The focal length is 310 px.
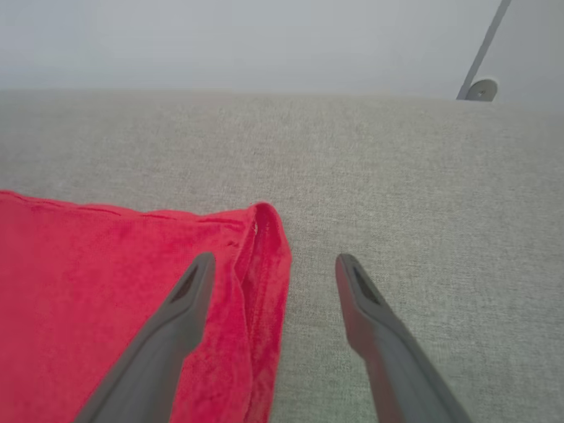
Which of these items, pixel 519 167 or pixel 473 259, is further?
pixel 519 167

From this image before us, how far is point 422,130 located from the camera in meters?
0.25

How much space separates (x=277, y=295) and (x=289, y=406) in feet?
0.16

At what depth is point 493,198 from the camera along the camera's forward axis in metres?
0.21

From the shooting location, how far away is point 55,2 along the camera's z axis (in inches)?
14.84

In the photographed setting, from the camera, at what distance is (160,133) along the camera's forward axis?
0.25 m

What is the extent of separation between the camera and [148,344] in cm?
7.0

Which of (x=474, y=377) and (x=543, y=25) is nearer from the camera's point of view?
(x=474, y=377)

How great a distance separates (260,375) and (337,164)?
0.481ft

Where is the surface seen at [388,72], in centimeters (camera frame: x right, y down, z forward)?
(14.3, -18.9, 41.6)

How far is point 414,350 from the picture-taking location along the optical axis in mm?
72

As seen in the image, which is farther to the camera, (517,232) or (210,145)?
(210,145)

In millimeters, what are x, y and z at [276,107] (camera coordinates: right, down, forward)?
(-5, -94, 276)

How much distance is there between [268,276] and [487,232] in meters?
0.14

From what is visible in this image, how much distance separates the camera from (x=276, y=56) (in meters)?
0.41

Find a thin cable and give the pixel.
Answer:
(485,41)

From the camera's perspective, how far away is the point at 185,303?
82mm

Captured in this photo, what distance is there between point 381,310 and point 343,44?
15.52 inches
